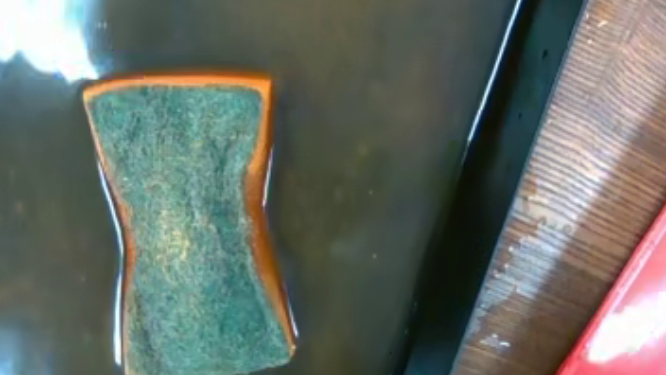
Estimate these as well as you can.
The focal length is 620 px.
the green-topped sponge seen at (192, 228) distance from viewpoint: 184 mm.
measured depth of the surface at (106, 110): 176 mm.
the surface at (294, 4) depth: 206 mm.
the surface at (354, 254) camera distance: 220 mm.
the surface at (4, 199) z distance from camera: 203 mm.
